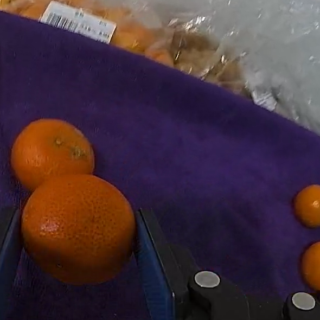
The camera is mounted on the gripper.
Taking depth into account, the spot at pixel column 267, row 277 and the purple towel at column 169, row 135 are 4.6 in apart.
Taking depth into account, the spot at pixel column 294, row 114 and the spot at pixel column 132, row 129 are 6.9 in apart.
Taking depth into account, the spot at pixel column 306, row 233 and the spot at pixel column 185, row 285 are 7.6 in apart.
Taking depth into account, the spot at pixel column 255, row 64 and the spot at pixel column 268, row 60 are 0.8 in apart.
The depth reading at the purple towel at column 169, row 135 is 9.3 in.
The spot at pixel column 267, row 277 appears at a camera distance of 7.7 in.
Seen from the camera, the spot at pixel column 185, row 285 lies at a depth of 3.2 in.
